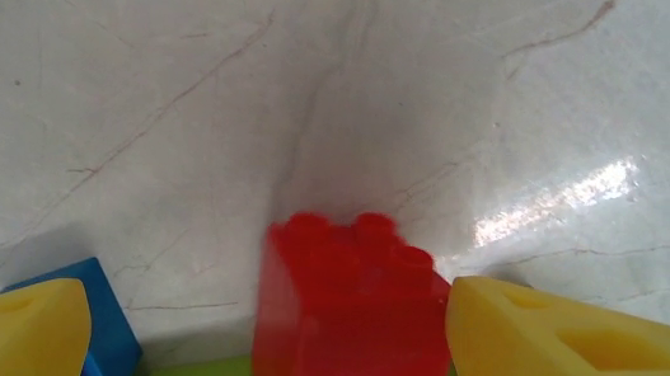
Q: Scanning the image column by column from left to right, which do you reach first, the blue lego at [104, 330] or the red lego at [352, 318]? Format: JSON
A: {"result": "the blue lego"}
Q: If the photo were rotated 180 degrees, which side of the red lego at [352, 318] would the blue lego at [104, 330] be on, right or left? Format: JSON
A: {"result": "right"}
